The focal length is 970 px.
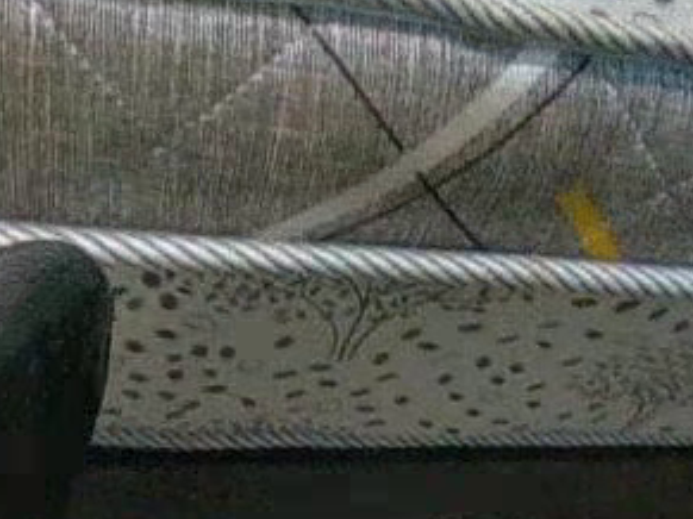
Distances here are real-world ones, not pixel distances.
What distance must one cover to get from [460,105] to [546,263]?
5.9 centimetres

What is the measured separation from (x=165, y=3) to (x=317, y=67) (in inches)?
1.33

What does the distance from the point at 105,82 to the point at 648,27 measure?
0.122 meters

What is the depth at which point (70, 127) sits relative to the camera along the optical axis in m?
0.199

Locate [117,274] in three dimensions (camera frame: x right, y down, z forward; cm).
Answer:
(-5.5, 0.4, 23.4)

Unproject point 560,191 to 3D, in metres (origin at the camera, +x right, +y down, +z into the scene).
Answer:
(0.053, -0.017, 0.238)

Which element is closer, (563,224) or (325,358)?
(563,224)

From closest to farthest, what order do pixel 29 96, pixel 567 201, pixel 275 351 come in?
pixel 29 96, pixel 567 201, pixel 275 351

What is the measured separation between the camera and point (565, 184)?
23.6cm

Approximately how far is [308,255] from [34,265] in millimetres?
144

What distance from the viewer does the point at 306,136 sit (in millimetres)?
211

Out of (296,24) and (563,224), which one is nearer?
(296,24)

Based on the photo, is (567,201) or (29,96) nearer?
(29,96)

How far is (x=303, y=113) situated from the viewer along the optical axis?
0.207 meters

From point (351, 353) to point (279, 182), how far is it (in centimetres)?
9.5

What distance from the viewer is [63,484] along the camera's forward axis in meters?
0.087

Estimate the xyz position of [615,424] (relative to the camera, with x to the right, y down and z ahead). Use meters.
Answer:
(0.106, 0.065, 0.380)

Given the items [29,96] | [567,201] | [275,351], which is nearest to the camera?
[29,96]

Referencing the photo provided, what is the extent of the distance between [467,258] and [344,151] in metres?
0.050

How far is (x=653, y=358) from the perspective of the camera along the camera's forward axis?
319 millimetres

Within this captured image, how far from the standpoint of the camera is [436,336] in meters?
0.294

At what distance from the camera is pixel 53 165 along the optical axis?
0.204 m

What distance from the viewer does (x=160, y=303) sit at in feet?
0.843
